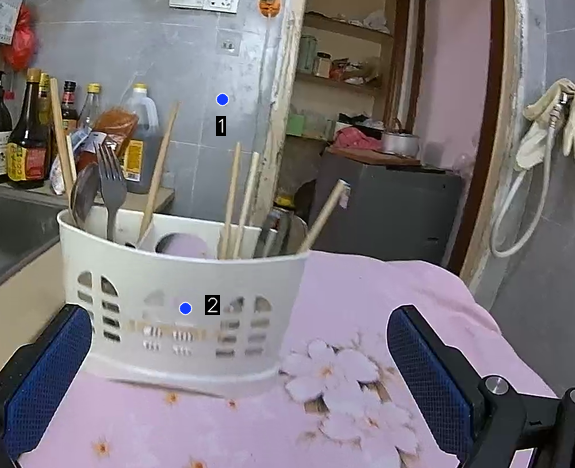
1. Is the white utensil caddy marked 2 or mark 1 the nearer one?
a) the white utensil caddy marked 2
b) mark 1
a
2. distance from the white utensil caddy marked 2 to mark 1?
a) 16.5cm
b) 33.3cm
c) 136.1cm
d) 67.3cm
d
